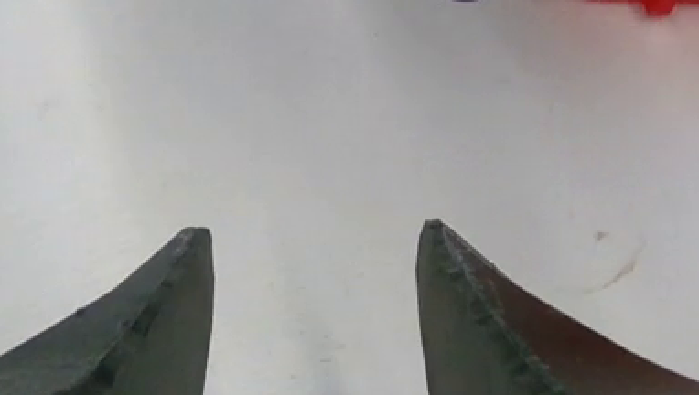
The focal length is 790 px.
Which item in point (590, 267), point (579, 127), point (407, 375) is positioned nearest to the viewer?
point (407, 375)

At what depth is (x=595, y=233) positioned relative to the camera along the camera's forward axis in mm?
313

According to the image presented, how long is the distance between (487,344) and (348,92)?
0.244 m

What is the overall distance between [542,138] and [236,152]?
0.413 ft

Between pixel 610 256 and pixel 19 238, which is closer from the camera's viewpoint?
pixel 19 238

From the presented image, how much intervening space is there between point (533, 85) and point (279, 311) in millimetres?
149

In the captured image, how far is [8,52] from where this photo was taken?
31.7cm

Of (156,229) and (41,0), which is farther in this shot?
(41,0)

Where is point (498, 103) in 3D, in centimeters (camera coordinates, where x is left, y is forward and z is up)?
(-6.3, 33.4, 4.0)

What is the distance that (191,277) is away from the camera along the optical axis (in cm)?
12.1

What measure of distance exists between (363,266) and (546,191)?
8.2cm

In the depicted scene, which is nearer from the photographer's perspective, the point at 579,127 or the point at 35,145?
the point at 35,145

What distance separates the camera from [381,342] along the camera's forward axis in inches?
11.11

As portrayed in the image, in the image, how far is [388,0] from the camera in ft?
1.154

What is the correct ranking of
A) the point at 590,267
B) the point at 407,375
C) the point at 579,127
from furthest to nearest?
the point at 579,127
the point at 590,267
the point at 407,375

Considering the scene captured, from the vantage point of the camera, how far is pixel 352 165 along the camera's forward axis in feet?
1.025

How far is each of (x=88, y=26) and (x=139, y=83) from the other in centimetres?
3.7

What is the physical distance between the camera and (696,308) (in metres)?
0.304

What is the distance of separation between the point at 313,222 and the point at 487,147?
79 mm

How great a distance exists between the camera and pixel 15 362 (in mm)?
85

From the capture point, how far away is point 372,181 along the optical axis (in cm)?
31.0

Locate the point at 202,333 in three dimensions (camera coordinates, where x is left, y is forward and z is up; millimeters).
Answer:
(25, 132, -23)

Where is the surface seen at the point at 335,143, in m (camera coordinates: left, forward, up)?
(0.006, 0.316, 0.022)
